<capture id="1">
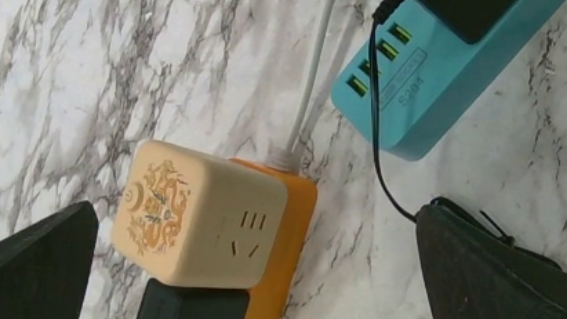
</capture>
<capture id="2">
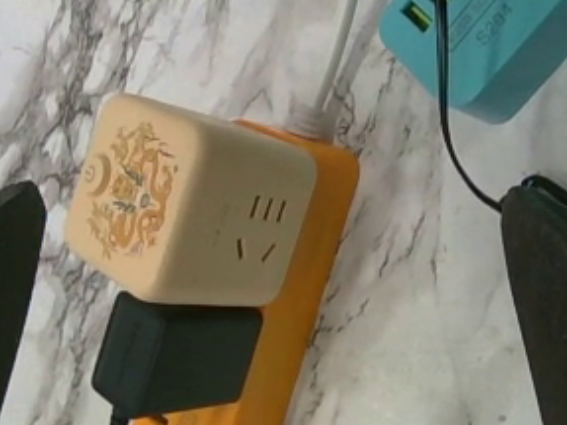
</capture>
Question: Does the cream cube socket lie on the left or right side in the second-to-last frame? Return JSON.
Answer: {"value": "left"}

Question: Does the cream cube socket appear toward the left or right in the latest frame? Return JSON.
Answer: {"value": "left"}

